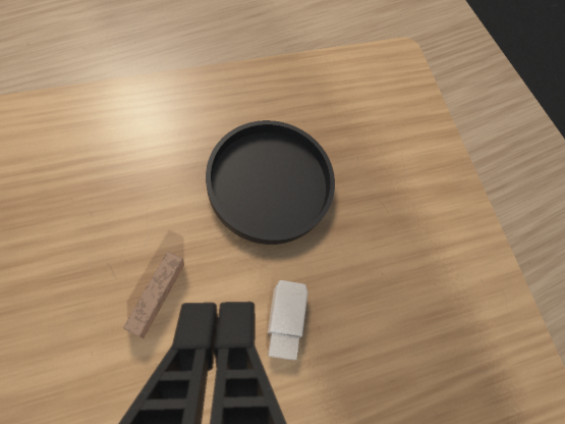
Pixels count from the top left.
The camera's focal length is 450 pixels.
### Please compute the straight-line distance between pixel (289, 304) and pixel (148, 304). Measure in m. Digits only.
0.11

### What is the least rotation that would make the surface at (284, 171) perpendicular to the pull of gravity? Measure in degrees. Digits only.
0

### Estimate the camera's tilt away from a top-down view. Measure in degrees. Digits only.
22

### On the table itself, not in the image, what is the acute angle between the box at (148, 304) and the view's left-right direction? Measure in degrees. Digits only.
66

